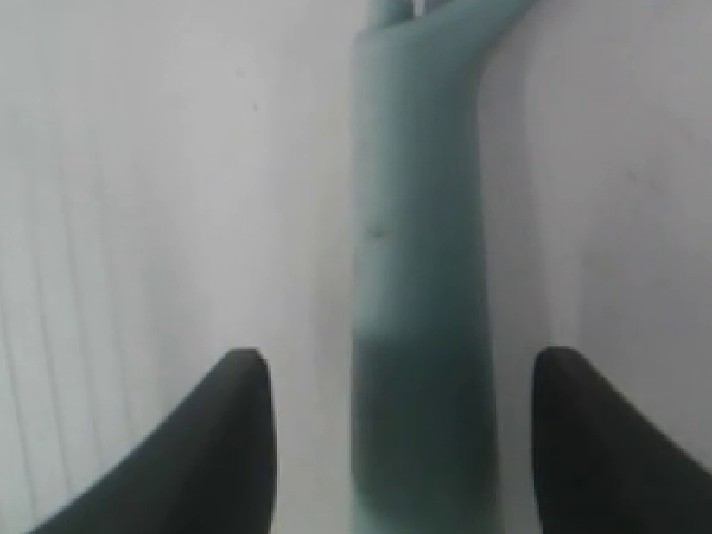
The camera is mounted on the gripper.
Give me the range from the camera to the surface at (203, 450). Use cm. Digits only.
9.1

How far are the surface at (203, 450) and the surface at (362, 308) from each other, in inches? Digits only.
1.4

